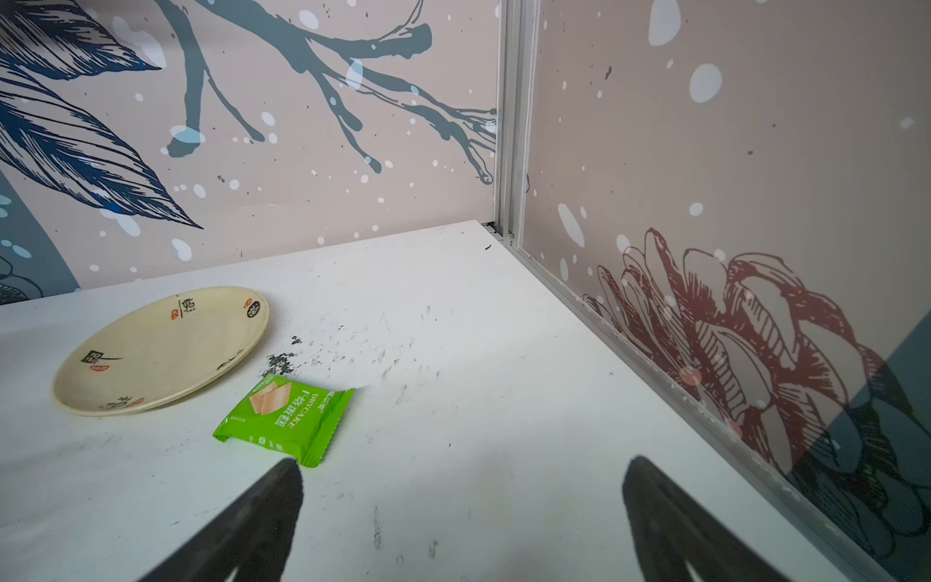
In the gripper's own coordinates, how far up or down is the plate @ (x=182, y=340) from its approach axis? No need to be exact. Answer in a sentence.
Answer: The gripper should go 94 millimetres down.
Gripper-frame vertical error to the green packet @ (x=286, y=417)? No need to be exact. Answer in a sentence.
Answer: The gripper should go 87 millimetres down.
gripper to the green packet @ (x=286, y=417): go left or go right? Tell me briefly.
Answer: Left!
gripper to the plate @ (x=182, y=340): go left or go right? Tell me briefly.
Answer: Left!
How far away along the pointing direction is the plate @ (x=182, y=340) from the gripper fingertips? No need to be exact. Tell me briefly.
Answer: Around 193 millimetres to go.
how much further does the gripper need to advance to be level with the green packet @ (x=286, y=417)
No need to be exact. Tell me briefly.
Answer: About 100 millimetres, forward only.
